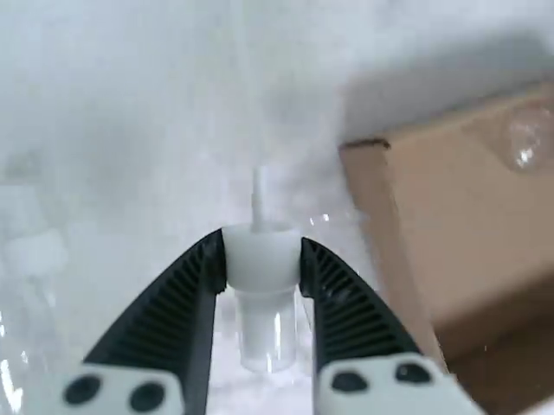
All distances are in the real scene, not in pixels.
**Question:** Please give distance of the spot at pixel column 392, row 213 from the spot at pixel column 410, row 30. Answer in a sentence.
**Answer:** The 3D distance between the spot at pixel column 392, row 213 and the spot at pixel column 410, row 30 comes to 11.5 centimetres.

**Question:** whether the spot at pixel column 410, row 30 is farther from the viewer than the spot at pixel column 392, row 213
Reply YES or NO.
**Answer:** YES

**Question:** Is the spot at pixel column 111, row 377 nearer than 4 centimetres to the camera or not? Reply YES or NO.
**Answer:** NO

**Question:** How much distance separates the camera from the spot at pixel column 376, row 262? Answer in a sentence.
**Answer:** The picture puts the spot at pixel column 376, row 262 at a depth of 23.3 centimetres.

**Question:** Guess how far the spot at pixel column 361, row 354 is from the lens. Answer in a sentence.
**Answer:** The spot at pixel column 361, row 354 has a depth from the camera of 8.8 centimetres.

